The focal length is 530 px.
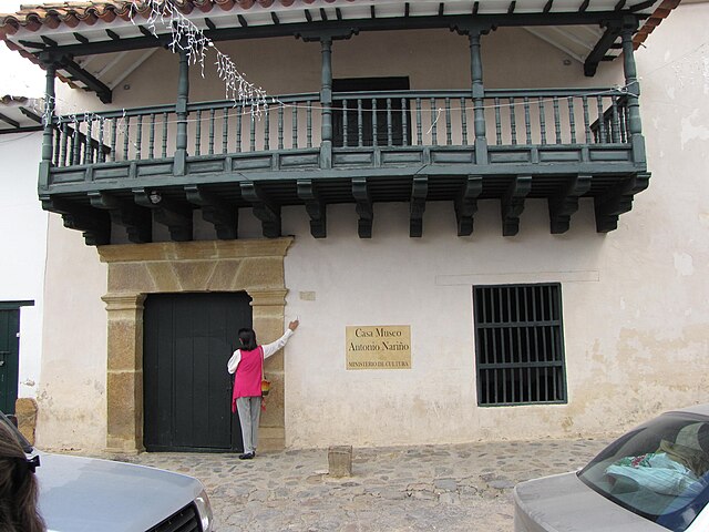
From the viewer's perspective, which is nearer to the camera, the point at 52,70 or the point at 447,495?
the point at 447,495

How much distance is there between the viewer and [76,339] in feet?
24.1

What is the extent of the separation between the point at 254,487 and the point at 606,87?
6740mm

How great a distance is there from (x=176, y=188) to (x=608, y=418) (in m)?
6.06

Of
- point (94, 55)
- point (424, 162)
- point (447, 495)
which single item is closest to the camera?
point (447, 495)

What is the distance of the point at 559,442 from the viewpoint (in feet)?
21.5

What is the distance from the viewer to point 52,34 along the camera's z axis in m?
6.16

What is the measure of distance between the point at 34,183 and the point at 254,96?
139 inches

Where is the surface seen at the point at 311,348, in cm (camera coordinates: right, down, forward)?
(-56, 108, 693)

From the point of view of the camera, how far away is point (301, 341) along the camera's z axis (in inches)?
273

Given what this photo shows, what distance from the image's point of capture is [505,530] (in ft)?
13.9

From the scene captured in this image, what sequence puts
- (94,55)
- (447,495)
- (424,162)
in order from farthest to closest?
(94,55) → (424,162) → (447,495)

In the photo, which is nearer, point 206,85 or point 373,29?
point 373,29

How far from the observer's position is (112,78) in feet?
25.2

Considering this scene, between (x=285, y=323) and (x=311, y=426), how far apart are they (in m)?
1.37

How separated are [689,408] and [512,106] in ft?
14.7

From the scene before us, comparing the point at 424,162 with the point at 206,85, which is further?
the point at 206,85

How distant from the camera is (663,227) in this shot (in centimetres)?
704

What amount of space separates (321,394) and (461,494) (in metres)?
2.37

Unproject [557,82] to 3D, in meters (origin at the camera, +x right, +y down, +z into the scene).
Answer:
(2.80, -2.53, 7.29)

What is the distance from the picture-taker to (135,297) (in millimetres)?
7227

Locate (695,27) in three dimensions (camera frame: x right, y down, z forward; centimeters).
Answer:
(474, -332, 736)

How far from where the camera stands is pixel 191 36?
6.15 metres
